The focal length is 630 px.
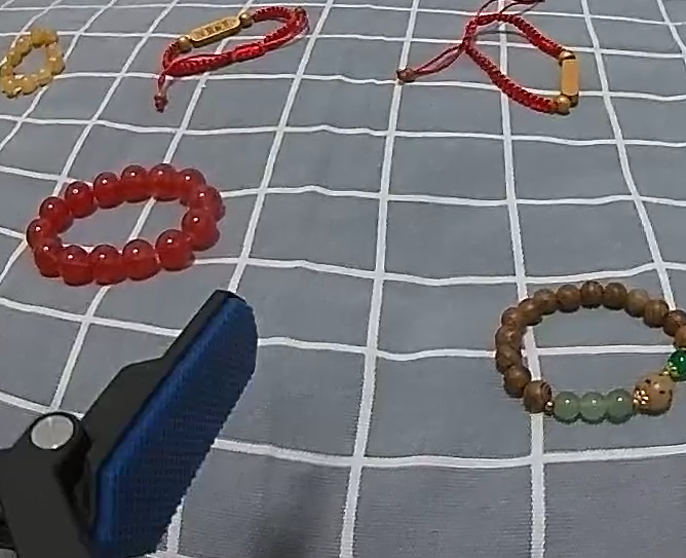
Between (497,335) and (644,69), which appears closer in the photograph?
(497,335)

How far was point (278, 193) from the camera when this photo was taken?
0.252 m

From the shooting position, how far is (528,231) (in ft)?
0.744

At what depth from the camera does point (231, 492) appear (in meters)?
0.174

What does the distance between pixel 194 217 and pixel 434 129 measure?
0.109 meters

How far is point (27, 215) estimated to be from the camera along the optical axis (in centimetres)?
25.4

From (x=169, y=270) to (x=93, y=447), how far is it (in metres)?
0.154

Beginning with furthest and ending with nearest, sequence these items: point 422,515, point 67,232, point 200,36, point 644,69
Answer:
point 200,36, point 644,69, point 67,232, point 422,515

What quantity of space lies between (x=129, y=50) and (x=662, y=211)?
284 millimetres

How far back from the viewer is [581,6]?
323 millimetres

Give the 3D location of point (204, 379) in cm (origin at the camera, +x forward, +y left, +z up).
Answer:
(10.3, 2.3, -1.7)

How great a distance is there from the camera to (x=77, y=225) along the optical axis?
0.251 m

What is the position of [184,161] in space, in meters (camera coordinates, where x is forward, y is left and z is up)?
(0.269, 0.071, 0.047)

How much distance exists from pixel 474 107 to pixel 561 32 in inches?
3.36

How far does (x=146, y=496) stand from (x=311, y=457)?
10.0cm

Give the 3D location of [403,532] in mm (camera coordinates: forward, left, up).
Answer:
(161, -12, -69)

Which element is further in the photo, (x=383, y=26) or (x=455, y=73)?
(x=383, y=26)

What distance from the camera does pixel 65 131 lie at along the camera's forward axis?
29.0 centimetres

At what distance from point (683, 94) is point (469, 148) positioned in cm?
11.6

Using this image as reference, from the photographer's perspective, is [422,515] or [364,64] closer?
[422,515]

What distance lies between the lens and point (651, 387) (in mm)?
166

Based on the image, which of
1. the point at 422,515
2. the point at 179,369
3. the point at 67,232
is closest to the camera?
the point at 179,369

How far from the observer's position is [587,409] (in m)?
0.169
